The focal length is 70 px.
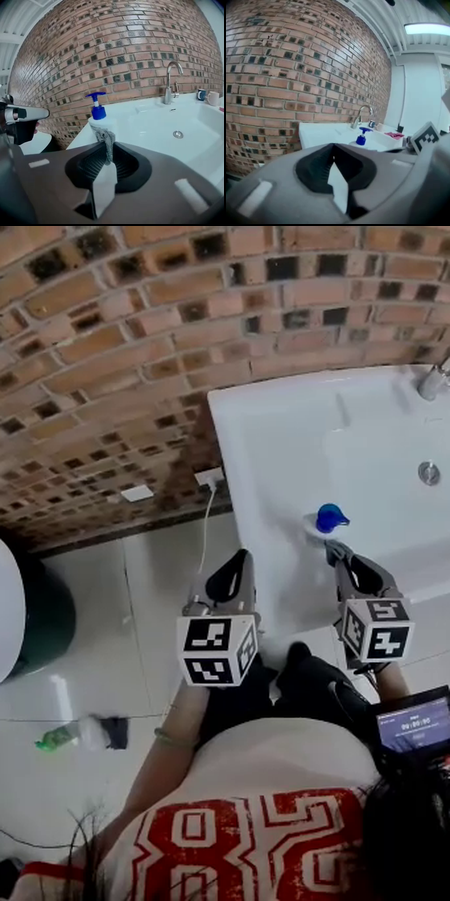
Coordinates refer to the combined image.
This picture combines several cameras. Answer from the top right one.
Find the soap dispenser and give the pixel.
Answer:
(361, 138)

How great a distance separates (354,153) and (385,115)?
1865 millimetres

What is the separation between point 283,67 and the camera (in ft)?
0.821

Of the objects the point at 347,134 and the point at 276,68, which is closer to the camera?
the point at 276,68

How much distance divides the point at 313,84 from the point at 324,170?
428 millimetres

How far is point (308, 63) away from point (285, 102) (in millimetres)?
282

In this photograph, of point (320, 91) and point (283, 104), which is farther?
point (320, 91)

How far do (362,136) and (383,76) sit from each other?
1368mm

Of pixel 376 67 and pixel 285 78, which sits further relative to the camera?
pixel 376 67

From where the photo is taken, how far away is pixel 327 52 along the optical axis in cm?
37.5

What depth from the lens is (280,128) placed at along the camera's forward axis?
0.317 m

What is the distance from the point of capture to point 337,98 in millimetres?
524

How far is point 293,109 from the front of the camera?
34.7cm

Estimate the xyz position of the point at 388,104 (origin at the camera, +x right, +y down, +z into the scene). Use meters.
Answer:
(1.304, -0.191, 1.497)

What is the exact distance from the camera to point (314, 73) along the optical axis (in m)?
0.369

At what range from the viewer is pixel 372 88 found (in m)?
0.835

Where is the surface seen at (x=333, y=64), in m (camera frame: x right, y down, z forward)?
(-0.024, -0.357, 0.430)

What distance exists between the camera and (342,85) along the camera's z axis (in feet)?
1.718
